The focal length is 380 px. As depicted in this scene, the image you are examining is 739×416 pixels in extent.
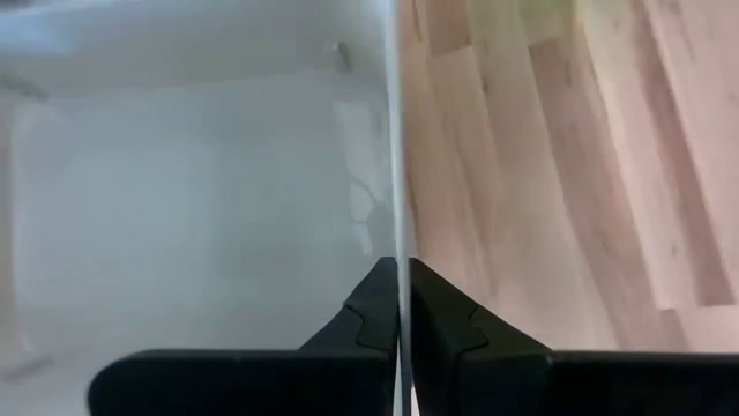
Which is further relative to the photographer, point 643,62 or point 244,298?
point 643,62

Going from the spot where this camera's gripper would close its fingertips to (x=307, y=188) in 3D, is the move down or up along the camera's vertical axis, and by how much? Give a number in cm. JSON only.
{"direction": "up", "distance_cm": 2.9}

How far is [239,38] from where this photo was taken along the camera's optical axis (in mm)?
161

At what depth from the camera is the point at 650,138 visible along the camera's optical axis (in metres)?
0.279

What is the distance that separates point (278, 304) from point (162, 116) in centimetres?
11.0

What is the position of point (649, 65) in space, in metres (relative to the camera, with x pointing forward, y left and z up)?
(0.284, -0.213, 0.112)

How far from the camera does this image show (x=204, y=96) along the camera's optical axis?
0.598 feet

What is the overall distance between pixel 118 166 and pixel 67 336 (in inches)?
3.46

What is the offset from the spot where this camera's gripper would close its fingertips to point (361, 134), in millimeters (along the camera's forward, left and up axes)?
(64, 15, 55)

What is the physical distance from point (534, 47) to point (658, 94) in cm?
10.1

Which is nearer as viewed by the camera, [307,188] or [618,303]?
[307,188]

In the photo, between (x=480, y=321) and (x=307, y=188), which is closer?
(x=480, y=321)

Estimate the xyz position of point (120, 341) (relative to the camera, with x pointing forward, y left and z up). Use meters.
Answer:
(0.179, 0.122, -0.063)

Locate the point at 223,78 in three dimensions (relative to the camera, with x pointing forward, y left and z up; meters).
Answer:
(0.180, 0.072, 0.065)

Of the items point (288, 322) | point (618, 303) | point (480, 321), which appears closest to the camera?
point (480, 321)

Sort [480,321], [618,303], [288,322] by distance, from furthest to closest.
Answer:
1. [618,303]
2. [288,322]
3. [480,321]

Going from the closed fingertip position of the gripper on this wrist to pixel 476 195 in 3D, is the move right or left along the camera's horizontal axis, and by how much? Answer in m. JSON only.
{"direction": "right", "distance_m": 0.081}

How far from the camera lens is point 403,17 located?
375mm

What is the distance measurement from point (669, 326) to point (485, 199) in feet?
0.520

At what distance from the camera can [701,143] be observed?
0.266 metres

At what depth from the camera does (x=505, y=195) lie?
1.042ft

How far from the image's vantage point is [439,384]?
7.0 centimetres

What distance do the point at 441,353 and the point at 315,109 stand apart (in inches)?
5.42

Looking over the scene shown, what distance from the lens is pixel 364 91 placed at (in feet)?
0.572

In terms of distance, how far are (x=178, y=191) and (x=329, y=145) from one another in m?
0.078

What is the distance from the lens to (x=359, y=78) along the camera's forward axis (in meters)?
0.175

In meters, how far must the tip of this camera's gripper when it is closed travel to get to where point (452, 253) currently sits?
0.230
